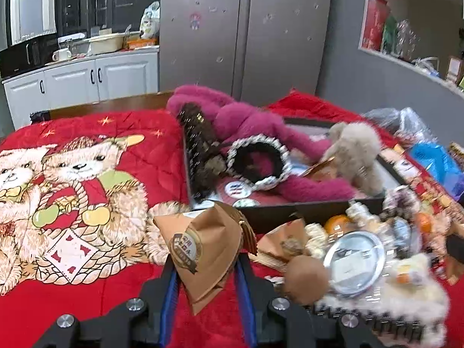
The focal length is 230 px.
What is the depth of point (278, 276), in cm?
18.6
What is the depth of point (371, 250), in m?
0.137
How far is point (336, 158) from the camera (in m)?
0.265
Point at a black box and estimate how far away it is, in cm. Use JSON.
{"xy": [290, 211], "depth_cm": 20.2}
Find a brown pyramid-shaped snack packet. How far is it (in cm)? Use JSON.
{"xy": [203, 249], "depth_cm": 9.6}
